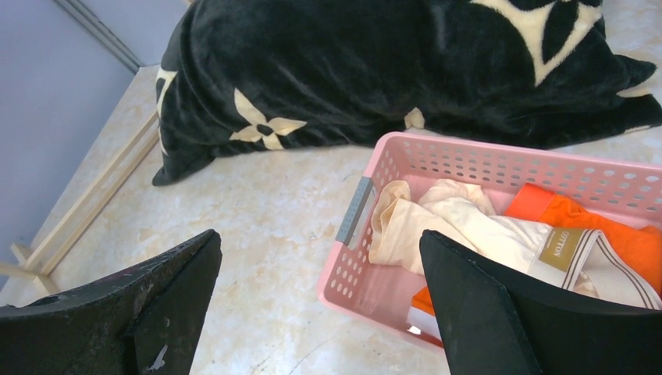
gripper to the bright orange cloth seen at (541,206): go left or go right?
Right
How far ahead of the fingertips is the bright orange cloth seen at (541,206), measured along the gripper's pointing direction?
5.0in
